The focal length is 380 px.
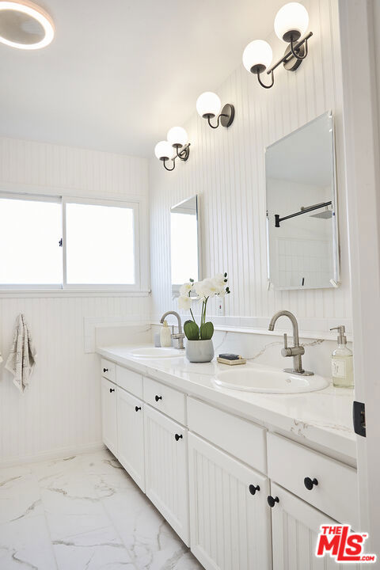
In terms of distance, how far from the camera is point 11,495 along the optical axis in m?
2.34

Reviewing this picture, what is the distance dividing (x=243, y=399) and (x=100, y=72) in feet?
6.26

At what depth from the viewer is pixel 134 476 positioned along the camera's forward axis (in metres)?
2.29

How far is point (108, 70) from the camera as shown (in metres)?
2.11

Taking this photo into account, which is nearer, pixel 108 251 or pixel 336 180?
pixel 336 180

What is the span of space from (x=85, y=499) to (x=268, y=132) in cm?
228

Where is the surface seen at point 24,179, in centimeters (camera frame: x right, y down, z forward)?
(-126, -81, 292)

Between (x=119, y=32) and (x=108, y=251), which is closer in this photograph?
(x=119, y=32)

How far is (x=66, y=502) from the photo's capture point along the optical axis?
2.24m

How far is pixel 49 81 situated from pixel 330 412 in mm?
2240

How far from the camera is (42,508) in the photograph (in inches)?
85.7

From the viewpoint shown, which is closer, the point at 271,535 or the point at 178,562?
the point at 271,535

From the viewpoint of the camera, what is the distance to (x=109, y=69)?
2.09 m

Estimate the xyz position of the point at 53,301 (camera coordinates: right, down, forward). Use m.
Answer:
(-1.07, 0.13, 2.98)

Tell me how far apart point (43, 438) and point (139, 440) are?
110 cm

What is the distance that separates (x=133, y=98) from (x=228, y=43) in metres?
0.74

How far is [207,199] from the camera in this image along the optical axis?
7.91ft

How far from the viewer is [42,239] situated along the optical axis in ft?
9.83

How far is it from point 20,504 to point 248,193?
2202 millimetres

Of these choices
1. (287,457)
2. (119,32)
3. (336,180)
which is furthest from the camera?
(119,32)

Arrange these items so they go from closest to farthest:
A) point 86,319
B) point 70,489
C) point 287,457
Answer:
point 287,457 → point 70,489 → point 86,319

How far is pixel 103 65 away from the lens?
2057 millimetres

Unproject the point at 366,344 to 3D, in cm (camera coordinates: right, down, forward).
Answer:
(31, 10, 66)
